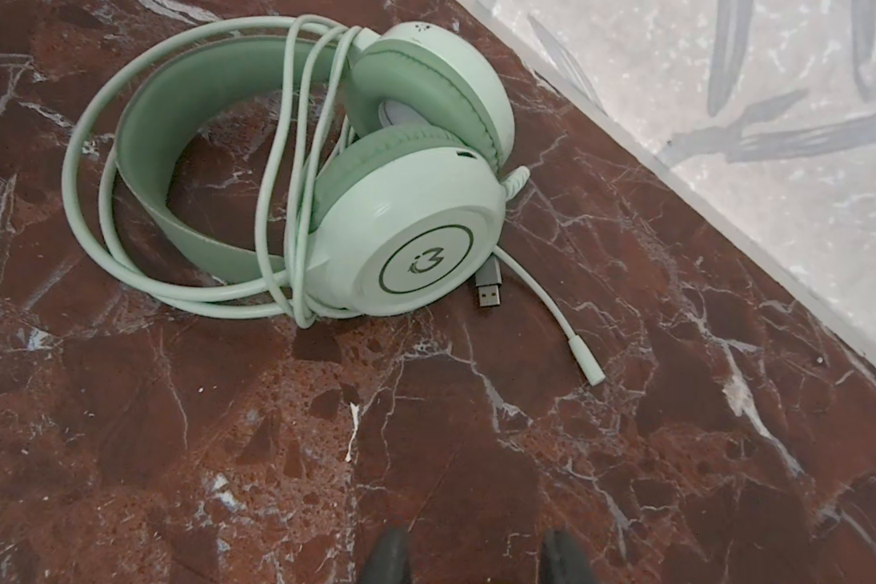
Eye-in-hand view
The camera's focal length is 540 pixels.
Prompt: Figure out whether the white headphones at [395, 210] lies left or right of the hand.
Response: Left, as far as I can tell.

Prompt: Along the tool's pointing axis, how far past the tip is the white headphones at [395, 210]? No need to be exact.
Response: Roughly 6 in.

